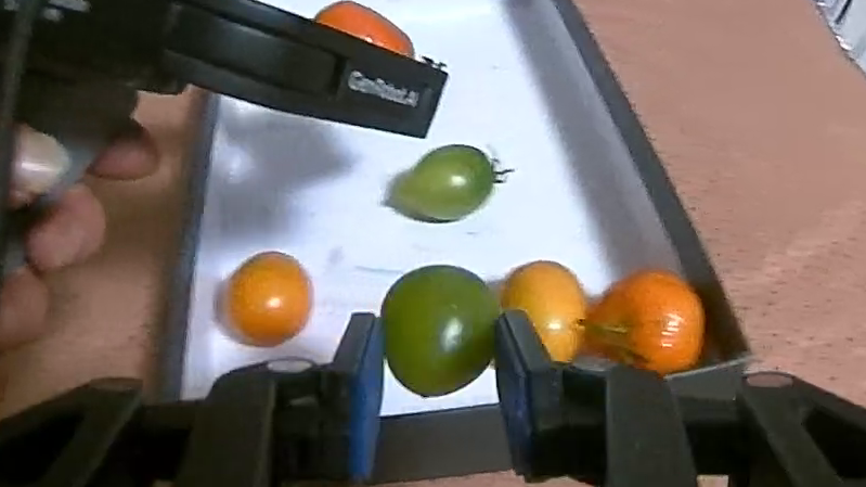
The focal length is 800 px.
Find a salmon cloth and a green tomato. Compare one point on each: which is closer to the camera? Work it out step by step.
Salmon cloth: at (855, 250), depth ~ 29.9 cm
Green tomato: at (438, 331), depth ~ 13.9 cm
Comparison: 13.9 < 29.9
Answer: green tomato
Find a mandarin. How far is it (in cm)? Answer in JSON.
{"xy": [655, 320], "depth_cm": 23.5}
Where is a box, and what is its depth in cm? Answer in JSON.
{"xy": [638, 163], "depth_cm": 30.3}
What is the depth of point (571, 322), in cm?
24.7
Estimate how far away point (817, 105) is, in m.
0.385
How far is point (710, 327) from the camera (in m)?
0.236
